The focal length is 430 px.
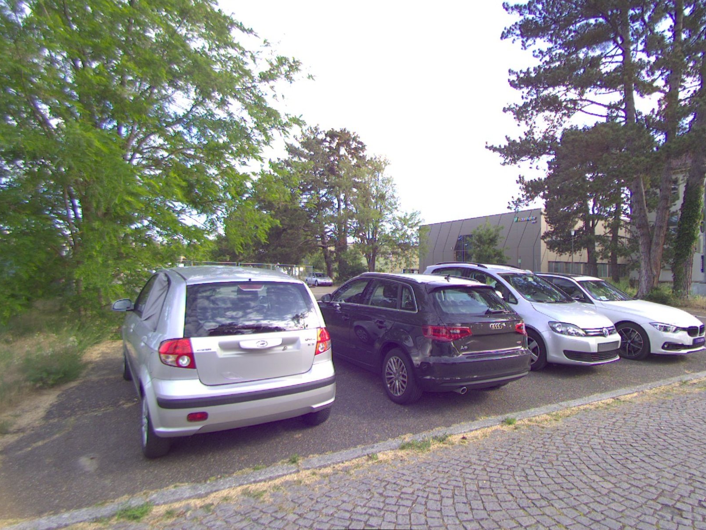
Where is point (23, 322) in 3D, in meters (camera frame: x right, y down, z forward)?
(-5.35, 0.89, 7.38)

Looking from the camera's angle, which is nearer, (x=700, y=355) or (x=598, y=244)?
(x=700, y=355)

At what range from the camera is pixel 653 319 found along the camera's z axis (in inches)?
293

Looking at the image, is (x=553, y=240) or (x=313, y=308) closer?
(x=313, y=308)

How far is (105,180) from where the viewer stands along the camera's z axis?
558 centimetres

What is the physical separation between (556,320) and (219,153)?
6679mm

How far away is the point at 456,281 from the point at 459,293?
399mm

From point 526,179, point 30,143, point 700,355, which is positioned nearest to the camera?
point 30,143

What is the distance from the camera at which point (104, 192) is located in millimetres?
5520

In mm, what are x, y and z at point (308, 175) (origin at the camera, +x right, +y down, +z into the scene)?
(-5150, -10036, 51037)

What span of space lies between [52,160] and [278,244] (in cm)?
4168

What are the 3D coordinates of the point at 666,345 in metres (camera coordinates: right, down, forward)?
(5.52, 1.35, 7.34)

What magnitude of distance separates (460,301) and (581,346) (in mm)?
2631

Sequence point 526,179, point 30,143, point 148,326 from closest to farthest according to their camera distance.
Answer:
point 148,326 < point 30,143 < point 526,179

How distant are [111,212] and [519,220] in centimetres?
6066

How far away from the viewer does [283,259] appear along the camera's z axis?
4975 centimetres

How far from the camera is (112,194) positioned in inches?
215

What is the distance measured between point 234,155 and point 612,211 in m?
41.0

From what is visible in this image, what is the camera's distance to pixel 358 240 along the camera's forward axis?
1819 inches

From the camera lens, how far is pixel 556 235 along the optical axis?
4609 centimetres

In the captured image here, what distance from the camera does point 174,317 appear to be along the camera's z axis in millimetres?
3376

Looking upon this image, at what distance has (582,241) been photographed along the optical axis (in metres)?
41.4

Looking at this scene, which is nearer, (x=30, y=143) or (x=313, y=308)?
(x=313, y=308)
